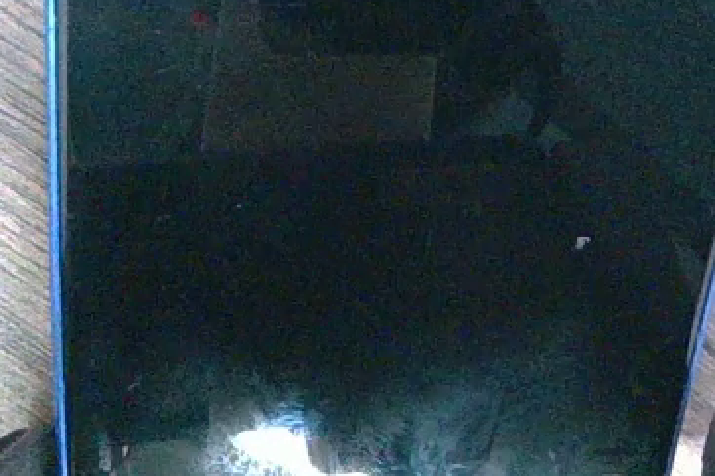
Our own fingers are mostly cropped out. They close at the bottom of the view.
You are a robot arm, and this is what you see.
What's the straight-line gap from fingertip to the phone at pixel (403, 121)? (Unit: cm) 4.5 centimeters
